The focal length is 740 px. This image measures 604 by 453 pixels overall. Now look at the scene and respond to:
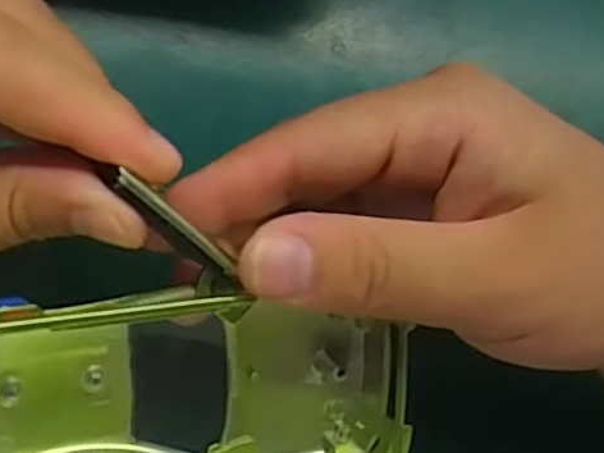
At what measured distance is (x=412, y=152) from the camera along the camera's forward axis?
6.09 inches

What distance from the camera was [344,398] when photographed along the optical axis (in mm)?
185

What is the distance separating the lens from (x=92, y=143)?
0.443 feet

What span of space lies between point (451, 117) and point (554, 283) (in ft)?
0.13

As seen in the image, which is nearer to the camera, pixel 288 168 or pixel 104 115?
pixel 104 115

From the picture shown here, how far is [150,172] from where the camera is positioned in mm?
141

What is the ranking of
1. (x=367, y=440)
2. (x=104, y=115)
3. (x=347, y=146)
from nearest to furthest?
(x=104, y=115) → (x=347, y=146) → (x=367, y=440)

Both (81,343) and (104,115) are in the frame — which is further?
(81,343)

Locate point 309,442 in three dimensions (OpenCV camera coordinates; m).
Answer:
(0.002, 0.054, 0.185)

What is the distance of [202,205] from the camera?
162mm

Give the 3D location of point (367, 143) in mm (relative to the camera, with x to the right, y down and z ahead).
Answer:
(14, -17, 155)

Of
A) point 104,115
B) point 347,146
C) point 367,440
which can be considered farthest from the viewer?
point 367,440

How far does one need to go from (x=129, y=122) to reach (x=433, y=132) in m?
0.06

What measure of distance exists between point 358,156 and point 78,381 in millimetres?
83

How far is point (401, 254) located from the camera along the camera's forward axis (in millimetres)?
147

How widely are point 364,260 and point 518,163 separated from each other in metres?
0.04

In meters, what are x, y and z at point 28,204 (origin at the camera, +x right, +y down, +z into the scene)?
(-0.052, -0.004, 0.142)

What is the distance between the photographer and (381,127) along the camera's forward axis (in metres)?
0.15

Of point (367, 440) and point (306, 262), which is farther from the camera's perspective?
point (367, 440)

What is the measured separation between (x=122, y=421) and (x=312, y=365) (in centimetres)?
4.7

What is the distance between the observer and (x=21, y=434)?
16.7cm

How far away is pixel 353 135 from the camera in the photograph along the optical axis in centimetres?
15.5
